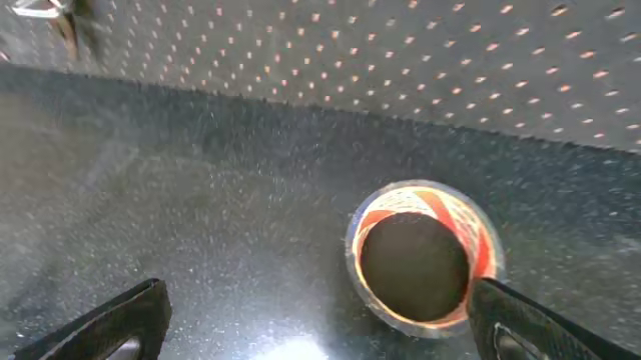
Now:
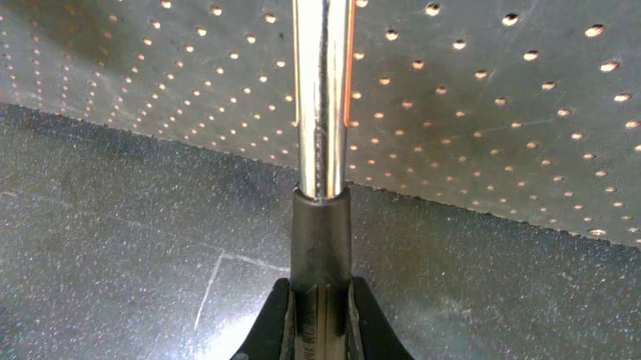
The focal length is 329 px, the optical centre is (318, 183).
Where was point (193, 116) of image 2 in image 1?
[351, 68]
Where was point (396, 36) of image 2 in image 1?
out of view
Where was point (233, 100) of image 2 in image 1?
[409, 40]
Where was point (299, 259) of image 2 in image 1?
moved
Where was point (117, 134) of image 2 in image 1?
[252, 103]
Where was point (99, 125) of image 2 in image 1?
[234, 96]
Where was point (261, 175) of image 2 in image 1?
[402, 131]
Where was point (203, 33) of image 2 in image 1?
out of view
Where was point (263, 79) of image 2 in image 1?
[457, 8]
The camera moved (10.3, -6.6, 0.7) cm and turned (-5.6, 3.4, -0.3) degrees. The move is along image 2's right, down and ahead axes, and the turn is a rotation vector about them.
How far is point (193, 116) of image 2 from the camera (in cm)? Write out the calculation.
In image 1: (351, 68)
Lens distortion: small
Without the rotation = (351, 68) rotated by (5.6, -3.4, 0.3) degrees = (333, 31)
Disparity in x = 333 - 193 = 140 px
Pixels from centre = 333 - 318 = 15 px
Depth = (focal length × move right - pixels from centre × move ahead) / disparity = (329 × 10.3 - 15 × 0.7) / 140 = (3388.7 - 10.5) / 140 = 3378.2 / 140 = 24.1 cm
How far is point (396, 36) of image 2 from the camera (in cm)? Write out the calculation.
In image 1: out of view, so can't triangulate
Estimated depth ≈ 13.2 cm
